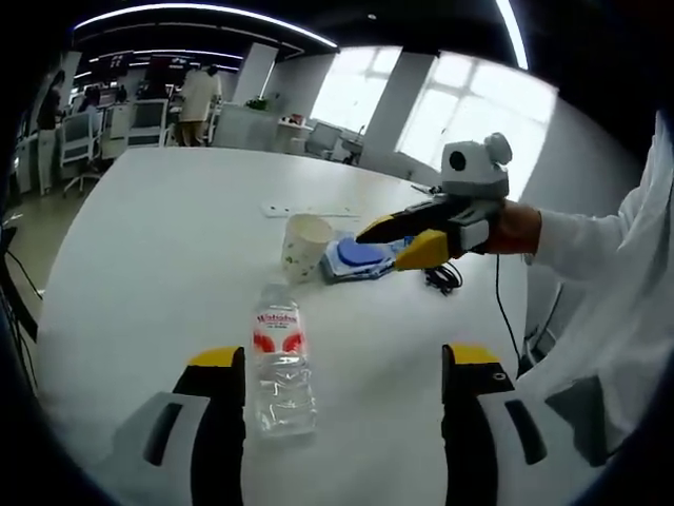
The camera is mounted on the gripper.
how long is the paper cup located at (305, 246)
Tell me briefly.
Estimated 0.104 metres.
Width of the paper cup located at (305, 246) please. Tell me briefly.
My estimate is 0.057 metres.
Of the blue packet located at (356, 257) and the white worktop located at (158, 242), which has the smaller depth? Tell me briefly.
Going with the white worktop.
Tell me the distance from the camera to the paper cup located at (305, 246). Answer in a sentence.
The camera is 0.279 metres from the paper cup located at (305, 246).
Let me check the distance from the paper cup located at (305, 246) to the blue packet located at (356, 257). Tell me briefly.
My estimate is 0.148 metres.
